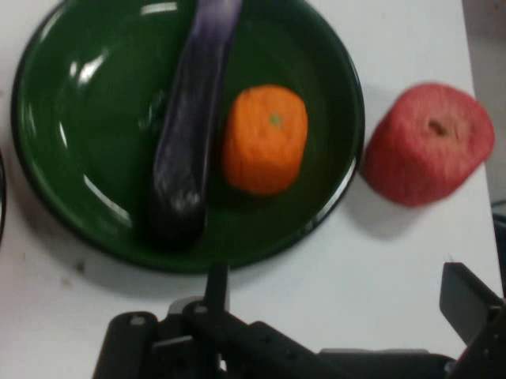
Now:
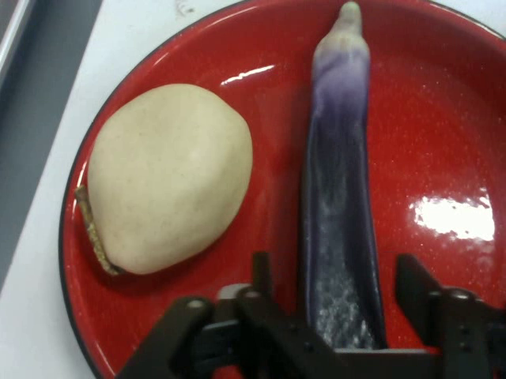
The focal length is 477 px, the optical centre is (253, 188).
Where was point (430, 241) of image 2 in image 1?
out of view
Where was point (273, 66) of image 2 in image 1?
out of view
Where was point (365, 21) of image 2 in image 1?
out of view
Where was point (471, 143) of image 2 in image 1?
out of view
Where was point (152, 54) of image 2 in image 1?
out of view
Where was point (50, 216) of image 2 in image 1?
out of view
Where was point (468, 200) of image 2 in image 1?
out of view
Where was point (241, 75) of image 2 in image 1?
out of view
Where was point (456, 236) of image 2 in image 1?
out of view
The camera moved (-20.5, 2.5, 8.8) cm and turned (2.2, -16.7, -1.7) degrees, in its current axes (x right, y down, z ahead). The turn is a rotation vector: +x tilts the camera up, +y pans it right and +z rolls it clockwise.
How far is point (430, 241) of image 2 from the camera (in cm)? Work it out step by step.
In image 1: out of view, so can't triangulate
Depth ≈ 23.5 cm
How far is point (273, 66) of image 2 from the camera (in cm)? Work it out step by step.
In image 1: out of view, so can't triangulate
Depth ≈ 27.2 cm
